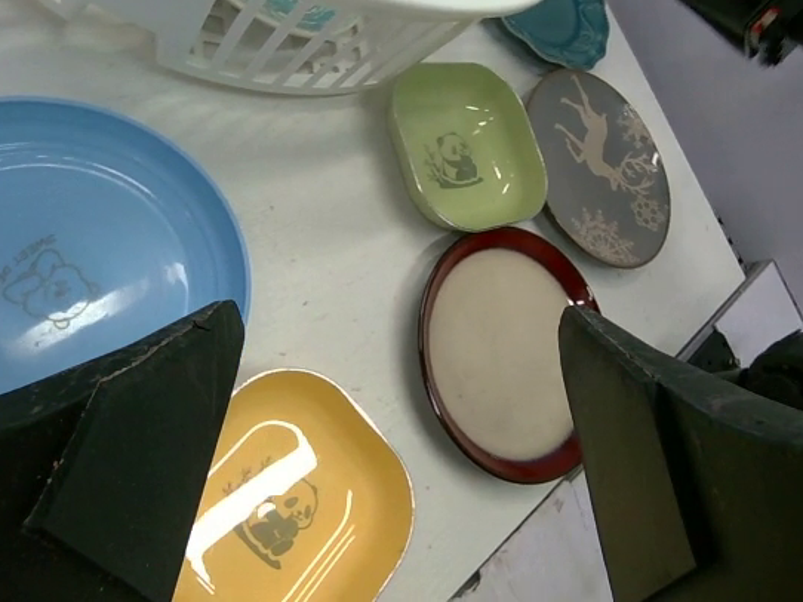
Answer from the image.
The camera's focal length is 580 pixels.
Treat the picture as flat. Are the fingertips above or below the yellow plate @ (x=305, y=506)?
Above
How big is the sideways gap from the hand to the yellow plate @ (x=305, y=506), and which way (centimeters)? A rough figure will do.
Left 6 centimetres
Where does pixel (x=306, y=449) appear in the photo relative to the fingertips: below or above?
Below
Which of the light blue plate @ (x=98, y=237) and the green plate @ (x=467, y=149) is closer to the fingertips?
The light blue plate
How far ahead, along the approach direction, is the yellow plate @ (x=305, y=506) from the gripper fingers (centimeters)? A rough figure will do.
Around 2 centimetres
